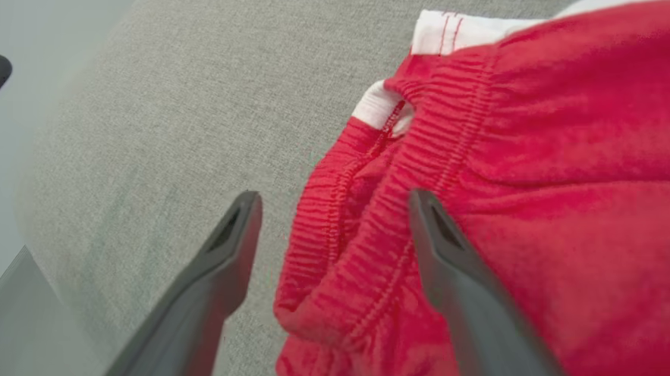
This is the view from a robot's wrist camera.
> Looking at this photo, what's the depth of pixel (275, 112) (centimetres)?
approximately 20.2cm
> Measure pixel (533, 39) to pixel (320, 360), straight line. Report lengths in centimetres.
approximately 11.3cm
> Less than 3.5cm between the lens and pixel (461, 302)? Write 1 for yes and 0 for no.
0
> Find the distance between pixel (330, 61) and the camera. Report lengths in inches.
approximately 7.8in
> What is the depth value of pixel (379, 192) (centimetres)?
approximately 11.3cm
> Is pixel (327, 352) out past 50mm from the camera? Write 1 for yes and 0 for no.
1
